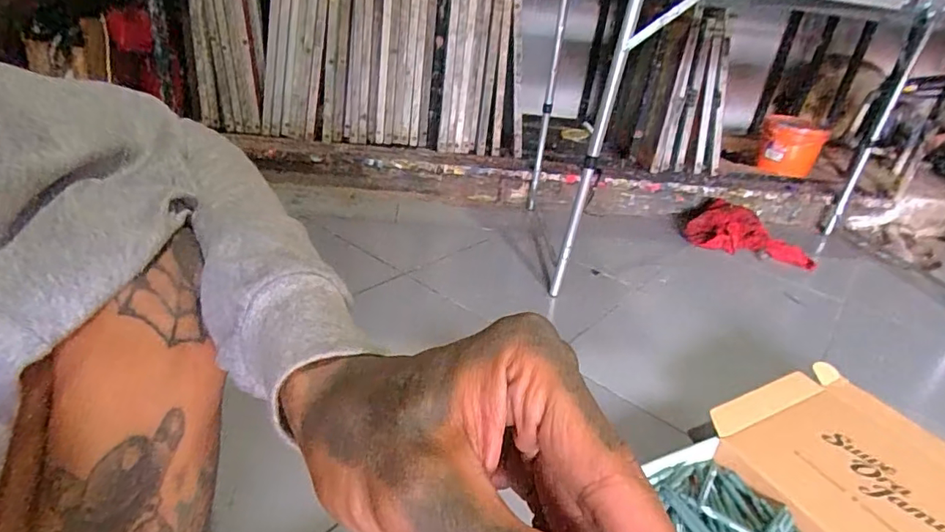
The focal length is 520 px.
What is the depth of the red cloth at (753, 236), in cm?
151.2
